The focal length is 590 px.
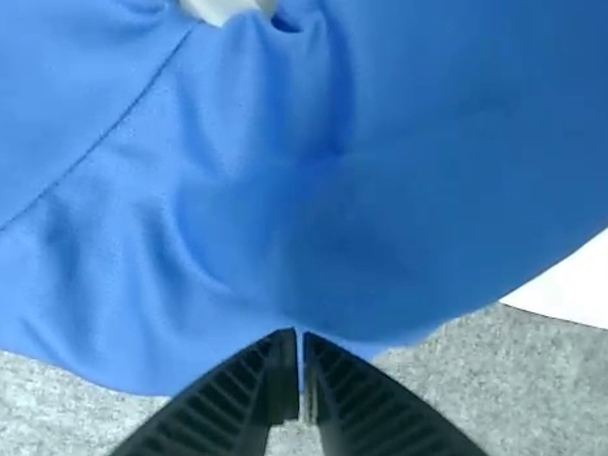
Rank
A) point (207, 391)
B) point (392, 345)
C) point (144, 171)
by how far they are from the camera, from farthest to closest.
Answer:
point (144, 171), point (392, 345), point (207, 391)

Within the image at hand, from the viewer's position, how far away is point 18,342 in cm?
16.6

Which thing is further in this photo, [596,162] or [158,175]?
[158,175]

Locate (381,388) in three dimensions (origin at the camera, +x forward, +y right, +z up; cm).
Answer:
(10.9, 1.4, -3.0)

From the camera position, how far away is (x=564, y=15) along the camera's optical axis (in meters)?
0.110

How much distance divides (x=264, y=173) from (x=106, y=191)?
0.152 feet

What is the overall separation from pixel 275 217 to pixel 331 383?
0.119 feet

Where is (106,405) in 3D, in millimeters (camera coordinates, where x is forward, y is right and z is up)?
(231, -76, -69)

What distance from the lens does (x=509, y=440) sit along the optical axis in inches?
8.76

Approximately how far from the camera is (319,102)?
11.6 centimetres

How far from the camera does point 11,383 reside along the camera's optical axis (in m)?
0.229

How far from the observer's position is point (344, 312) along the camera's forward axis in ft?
0.407

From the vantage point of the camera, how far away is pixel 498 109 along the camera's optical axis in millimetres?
112

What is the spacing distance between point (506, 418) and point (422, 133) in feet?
0.499

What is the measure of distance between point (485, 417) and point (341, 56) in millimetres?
165

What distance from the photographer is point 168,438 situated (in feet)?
0.317

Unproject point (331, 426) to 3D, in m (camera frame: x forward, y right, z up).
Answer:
(0.105, 0.005, -0.036)

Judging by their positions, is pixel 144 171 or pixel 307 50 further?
pixel 144 171

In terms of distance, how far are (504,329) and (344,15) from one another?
0.144 m

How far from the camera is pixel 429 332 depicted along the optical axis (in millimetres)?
127

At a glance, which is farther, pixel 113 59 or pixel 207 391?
pixel 113 59

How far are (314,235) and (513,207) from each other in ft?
0.135

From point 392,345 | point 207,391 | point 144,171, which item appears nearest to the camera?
point 207,391
